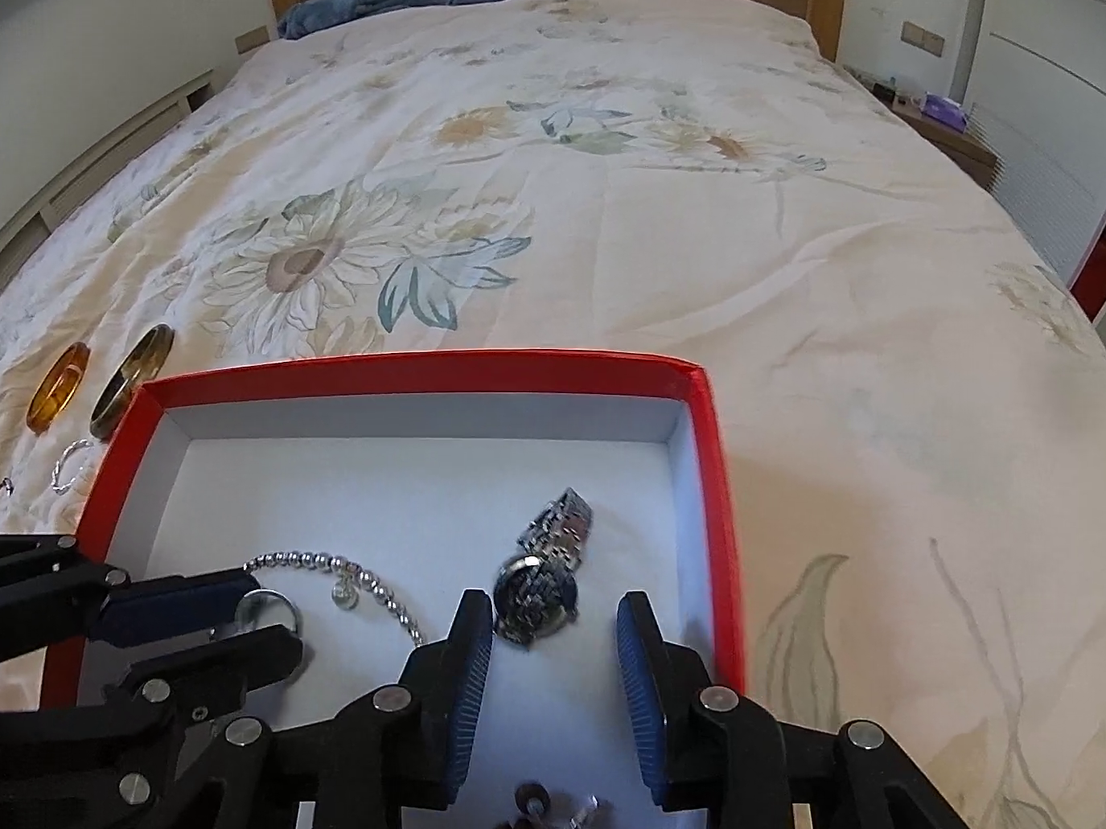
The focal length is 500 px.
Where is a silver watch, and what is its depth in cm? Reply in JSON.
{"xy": [535, 592], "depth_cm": 13.3}
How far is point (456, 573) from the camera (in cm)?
14.4
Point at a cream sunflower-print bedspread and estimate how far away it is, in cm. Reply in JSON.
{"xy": [620, 167], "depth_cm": 26.4}
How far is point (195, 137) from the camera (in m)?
0.55
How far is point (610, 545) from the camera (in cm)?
14.7
